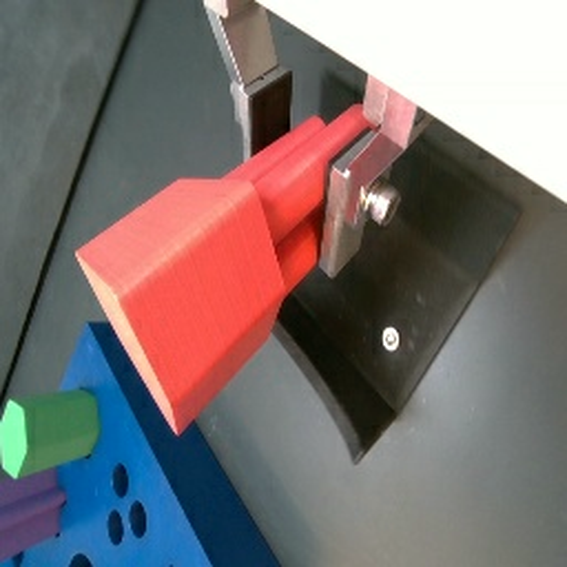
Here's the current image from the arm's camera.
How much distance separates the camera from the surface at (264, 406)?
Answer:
25.3 centimeters
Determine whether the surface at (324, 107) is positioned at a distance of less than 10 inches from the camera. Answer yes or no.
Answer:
yes
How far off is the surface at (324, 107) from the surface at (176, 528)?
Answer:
22.2 centimeters
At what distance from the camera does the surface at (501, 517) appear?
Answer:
17.8 centimeters
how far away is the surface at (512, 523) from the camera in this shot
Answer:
17.6 centimeters
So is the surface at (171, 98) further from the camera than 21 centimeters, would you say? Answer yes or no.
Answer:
yes
